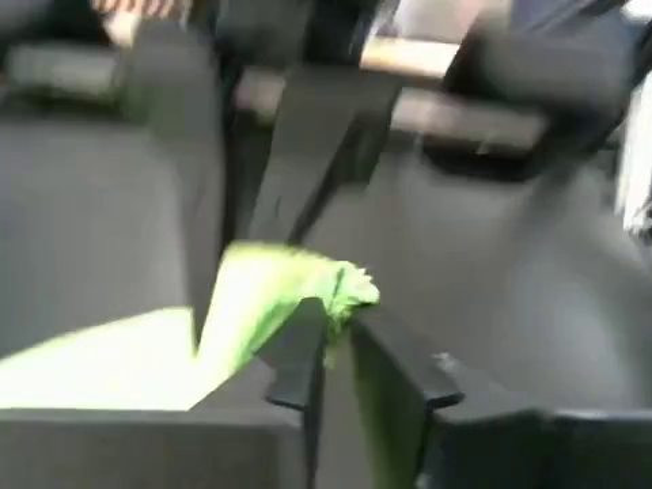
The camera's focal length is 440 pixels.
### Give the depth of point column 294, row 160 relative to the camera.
It's about 12.2 centimetres away.

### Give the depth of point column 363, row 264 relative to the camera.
It's about 34.5 centimetres away.

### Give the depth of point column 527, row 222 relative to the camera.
It's about 39.5 centimetres away.

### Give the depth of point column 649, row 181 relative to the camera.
It's about 42.2 centimetres away.

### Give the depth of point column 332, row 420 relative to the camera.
It's about 27.6 centimetres away.

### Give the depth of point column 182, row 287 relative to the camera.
It's about 31.0 centimetres away.

